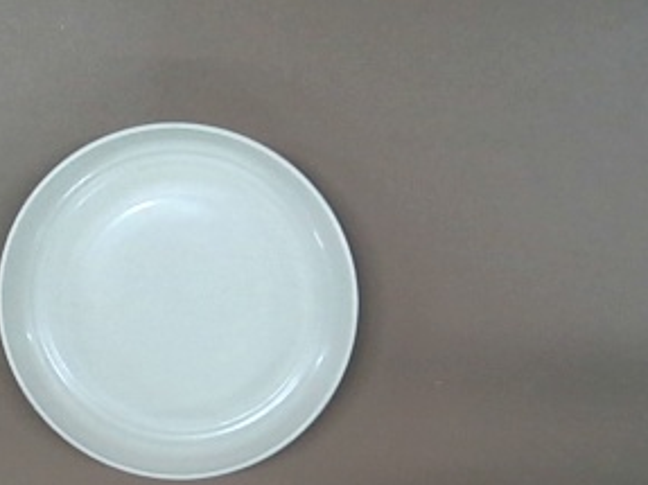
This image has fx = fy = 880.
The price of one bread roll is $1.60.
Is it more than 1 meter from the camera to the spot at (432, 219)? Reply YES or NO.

NO

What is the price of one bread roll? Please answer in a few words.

$1.60

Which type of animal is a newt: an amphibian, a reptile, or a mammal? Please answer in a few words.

An amphibian

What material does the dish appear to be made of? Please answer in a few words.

Apparently glazed ceramic

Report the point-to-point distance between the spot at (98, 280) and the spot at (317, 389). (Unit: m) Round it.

around 0.14 meters

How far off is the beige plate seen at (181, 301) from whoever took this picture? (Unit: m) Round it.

around 0.50 meters

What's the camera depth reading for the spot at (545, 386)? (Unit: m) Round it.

around 0.52 meters

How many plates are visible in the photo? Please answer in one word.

One

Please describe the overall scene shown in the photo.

A round, pale dish with a raised rim rests on a plain, brownish-grey surface. It is positioned toward the lower left, and the remainder of the surface appears bare.

